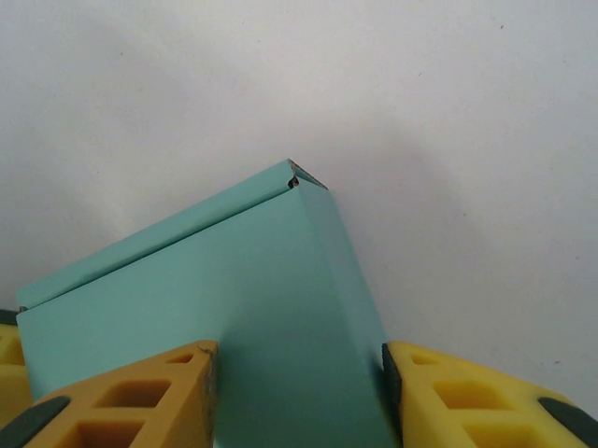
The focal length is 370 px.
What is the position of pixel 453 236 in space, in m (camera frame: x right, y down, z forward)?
(0.048, 0.004, 0.114)

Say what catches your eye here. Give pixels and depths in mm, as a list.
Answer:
- box [271,308]: 90 mm

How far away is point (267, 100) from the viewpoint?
0.138m

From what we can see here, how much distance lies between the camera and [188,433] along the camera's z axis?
0.072 metres

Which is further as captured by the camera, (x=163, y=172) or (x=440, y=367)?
(x=163, y=172)

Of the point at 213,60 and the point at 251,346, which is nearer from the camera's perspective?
the point at 251,346

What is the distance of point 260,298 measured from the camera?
0.297 feet

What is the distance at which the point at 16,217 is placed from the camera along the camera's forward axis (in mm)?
176

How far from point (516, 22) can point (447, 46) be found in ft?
0.068

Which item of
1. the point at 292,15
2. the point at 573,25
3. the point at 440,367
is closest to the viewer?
the point at 440,367

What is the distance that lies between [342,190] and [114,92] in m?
0.114

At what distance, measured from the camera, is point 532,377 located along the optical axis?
0.342 feet

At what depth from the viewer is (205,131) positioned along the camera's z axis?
14.6 cm

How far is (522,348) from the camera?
0.347ft

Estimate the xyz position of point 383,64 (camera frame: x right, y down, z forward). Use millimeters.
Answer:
(28, -55, 125)

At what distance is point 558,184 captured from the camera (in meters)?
0.106

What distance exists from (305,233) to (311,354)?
0.028m

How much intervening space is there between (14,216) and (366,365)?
0.184 meters
